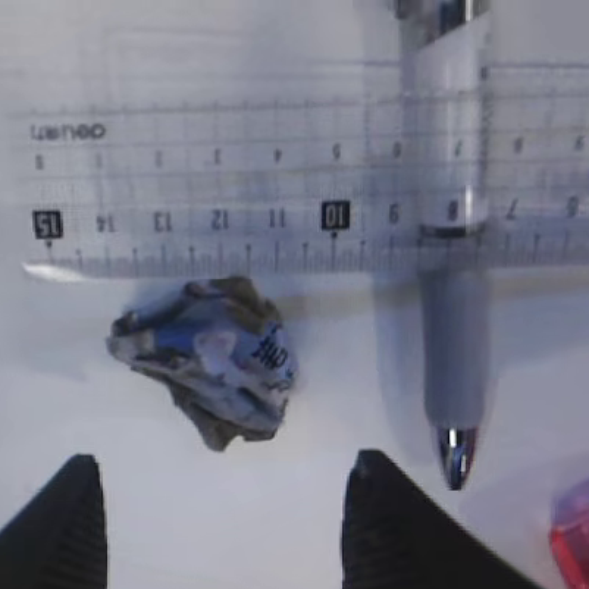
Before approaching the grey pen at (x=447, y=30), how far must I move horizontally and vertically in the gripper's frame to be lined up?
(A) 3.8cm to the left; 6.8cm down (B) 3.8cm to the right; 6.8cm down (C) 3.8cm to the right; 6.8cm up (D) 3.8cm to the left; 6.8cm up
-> C
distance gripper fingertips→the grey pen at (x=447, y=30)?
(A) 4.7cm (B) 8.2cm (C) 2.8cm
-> B
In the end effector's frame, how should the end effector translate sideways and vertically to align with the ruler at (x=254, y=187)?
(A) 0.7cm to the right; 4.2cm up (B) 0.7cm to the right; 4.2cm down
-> A
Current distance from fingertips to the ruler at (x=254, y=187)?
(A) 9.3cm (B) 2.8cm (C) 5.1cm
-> C
